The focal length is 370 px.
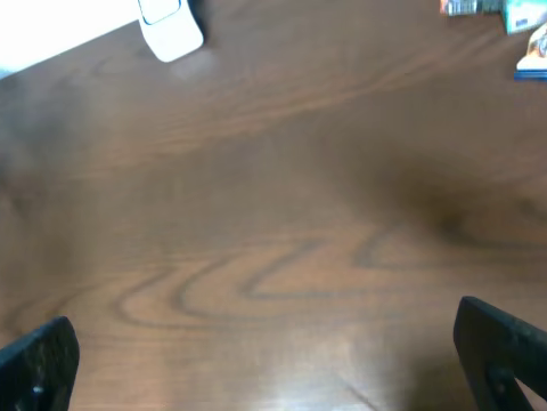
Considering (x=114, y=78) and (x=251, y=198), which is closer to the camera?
(x=251, y=198)

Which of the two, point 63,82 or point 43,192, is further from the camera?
point 63,82

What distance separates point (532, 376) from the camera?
72mm

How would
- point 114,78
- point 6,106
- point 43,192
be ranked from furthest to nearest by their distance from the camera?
1. point 6,106
2. point 114,78
3. point 43,192

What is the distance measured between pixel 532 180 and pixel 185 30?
52.1 centimetres

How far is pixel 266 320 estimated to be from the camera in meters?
0.424

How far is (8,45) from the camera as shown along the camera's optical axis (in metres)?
0.741

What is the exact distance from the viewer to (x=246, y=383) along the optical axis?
1.329 ft

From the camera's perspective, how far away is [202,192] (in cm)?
51.7

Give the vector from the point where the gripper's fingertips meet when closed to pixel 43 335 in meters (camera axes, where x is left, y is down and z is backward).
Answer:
(0.047, -0.005, 0.015)

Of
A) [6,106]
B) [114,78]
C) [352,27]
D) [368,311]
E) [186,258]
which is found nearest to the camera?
[368,311]

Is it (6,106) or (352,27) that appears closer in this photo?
(352,27)

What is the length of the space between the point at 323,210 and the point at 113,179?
346mm

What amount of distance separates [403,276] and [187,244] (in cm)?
27.3

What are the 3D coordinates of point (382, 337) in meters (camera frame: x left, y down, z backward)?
(-0.110, 0.134, -0.380)

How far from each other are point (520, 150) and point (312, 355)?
31.1 centimetres

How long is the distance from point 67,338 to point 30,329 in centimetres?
55.3

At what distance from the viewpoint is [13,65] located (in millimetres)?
789

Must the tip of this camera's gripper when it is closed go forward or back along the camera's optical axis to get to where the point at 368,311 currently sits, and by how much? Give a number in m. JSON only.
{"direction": "forward", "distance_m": 0.299}

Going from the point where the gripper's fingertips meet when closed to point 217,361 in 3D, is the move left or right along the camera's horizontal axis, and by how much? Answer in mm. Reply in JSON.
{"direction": "left", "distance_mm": 61}

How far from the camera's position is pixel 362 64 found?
1.672 feet

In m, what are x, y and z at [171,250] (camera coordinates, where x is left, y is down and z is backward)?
(0.139, 0.061, -0.498)

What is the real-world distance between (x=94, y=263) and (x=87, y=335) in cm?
10.1

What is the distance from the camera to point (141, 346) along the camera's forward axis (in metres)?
0.460

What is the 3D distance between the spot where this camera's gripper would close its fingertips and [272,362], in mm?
338

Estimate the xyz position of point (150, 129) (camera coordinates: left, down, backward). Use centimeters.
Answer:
(20.1, -12.4, -59.5)

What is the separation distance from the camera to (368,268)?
16.11 inches
